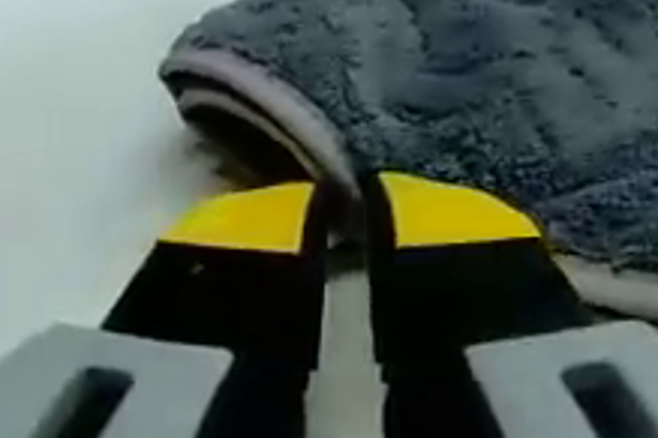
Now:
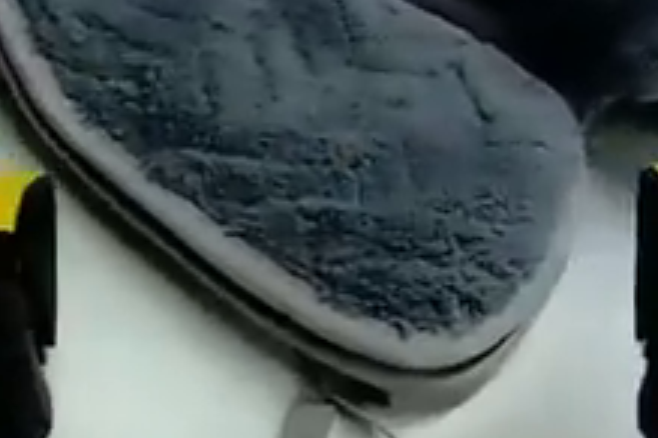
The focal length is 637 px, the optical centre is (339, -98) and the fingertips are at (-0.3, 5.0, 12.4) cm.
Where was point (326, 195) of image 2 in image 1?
out of view
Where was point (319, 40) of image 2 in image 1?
[624, 22]
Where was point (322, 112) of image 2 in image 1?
out of view
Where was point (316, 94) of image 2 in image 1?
[648, 82]
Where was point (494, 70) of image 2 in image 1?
out of view
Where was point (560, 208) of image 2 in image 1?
out of view
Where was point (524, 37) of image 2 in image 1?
out of view
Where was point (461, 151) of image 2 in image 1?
out of view
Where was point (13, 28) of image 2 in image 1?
[331, 147]
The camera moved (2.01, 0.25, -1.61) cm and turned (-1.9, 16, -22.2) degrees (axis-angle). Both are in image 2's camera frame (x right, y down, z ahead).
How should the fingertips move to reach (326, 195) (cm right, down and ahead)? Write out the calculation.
Same point in image 1: out of view, so can't triangulate
Estimated depth ≈ 12.8 cm
Right of the camera ≈ -0.3 cm
Down from the camera ≈ 6.4 cm
Offset = (right, down, depth) - fingertips = (-0.3, 6.4, 12.8) - (-0.3, 5.0, 12.4) = (0.0, 1.4, 0.4) cm
Between the fingers? maybe
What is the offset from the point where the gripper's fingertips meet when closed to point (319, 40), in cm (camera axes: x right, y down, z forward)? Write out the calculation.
Same point in image 1: (624, 22)
Lens distortion: too large to triangulate
Estimated depth ≈ 17.4 cm
Right of the camera = (x - centre x) · depth / focal length = (319 - 339) · 17.4 / 637 = -0.5 cm
Down from the camera = (y - centre y) · depth / focal length = (40 - (-98)) · 17.4 / 637 = 3.8 cm
Offset = (right, down, depth) - fingertips = (-0.5, 3.8, 17.4) - (-0.3, 5.0, 12.4) = (-0.2, -1.2, 5.0) cm
Between the fingers? no
